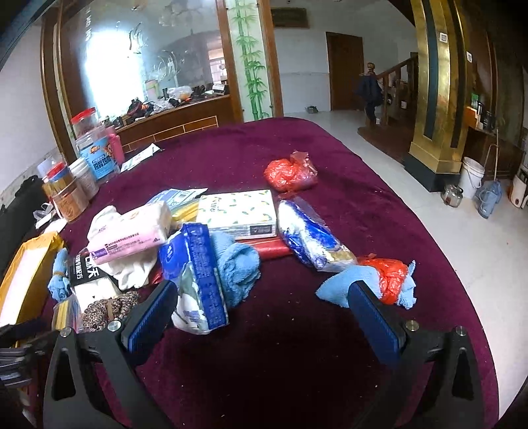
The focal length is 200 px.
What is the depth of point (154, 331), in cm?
7.5
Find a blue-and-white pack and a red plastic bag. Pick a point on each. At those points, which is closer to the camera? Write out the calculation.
Blue-and-white pack: pixel (187, 259), depth ~ 12.0 cm
Red plastic bag: pixel (296, 173), depth ~ 26.4 cm
Depths: 12.0 < 26.4
Closer to the camera: blue-and-white pack
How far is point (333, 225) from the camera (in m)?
0.218
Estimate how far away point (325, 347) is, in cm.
12.2
